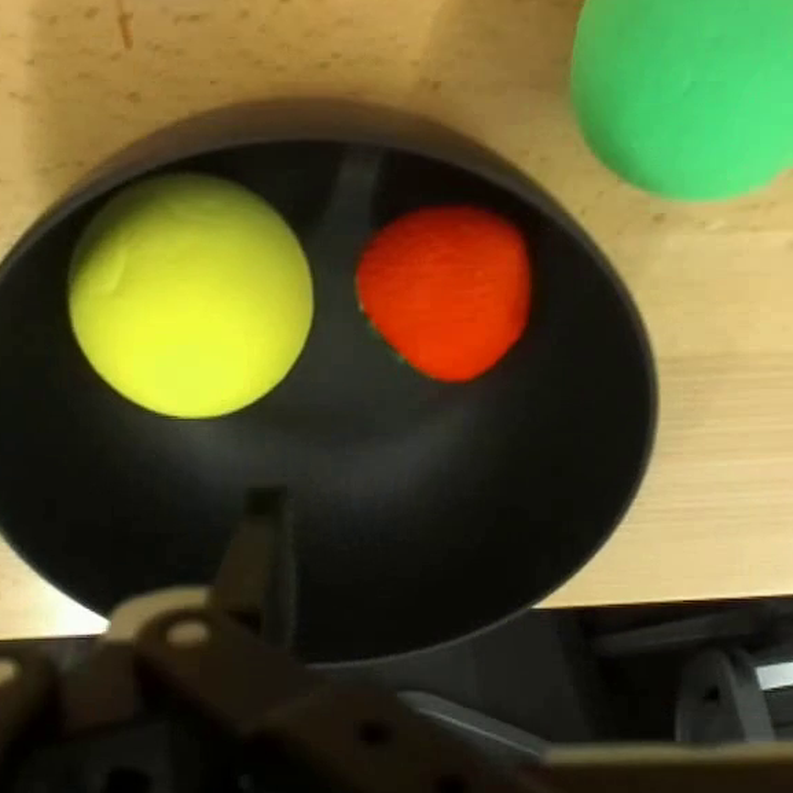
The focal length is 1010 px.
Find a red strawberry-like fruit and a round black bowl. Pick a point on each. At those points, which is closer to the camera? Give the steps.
Red strawberry-like fruit: pixel (443, 290), depth ≈ 25.2 cm
Round black bowl: pixel (434, 524), depth ≈ 31.8 cm
Comparison: 25.2 < 31.8
Closer to the camera: red strawberry-like fruit
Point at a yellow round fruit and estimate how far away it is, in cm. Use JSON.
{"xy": [191, 297], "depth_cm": 22.9}
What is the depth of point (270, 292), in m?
0.236
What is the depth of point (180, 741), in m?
0.114
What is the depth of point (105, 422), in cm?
30.3
